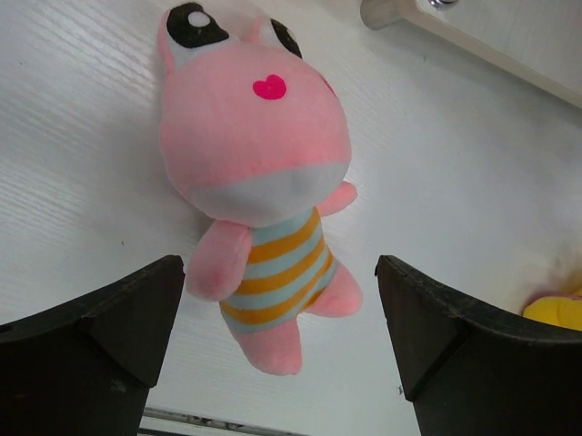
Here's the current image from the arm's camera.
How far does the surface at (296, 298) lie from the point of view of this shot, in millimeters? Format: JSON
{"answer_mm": 212}
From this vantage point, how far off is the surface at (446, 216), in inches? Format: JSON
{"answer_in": 13.1}
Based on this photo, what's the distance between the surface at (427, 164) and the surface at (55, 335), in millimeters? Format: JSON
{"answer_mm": 298}
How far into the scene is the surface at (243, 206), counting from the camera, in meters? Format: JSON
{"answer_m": 0.169}
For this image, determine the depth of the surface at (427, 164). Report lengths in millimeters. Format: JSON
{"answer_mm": 308}
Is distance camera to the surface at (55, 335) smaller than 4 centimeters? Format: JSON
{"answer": false}
